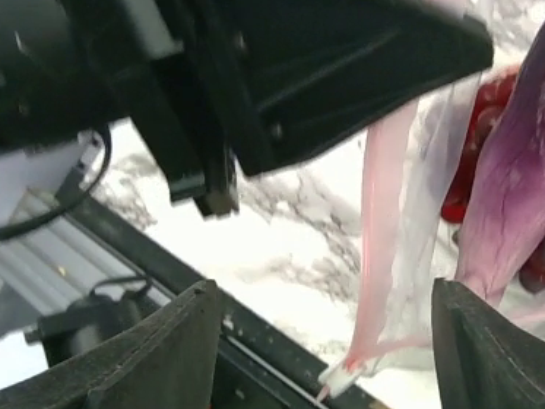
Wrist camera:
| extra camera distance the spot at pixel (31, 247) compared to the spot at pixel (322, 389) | 7.9in |
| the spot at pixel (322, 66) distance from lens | 6.3in |
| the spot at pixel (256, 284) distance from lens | 19.4in |
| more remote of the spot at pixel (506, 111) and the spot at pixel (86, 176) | The spot at pixel (86, 176) |
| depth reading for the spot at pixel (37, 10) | 5.4in |
